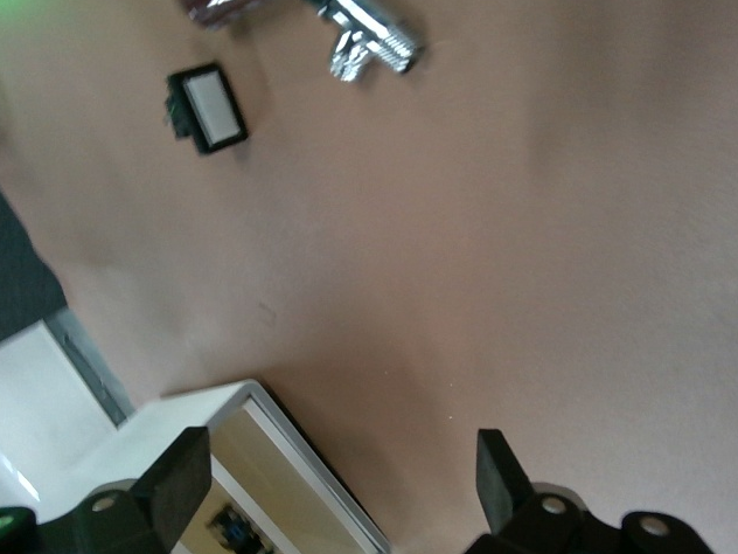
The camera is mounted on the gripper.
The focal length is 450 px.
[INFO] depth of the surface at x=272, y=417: 47.7 cm
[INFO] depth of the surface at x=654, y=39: 16.2 cm
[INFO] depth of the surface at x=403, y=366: 34.1 cm
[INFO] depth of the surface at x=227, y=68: 28.3 cm
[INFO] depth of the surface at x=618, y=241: 20.6 cm
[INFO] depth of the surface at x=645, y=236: 19.8 cm
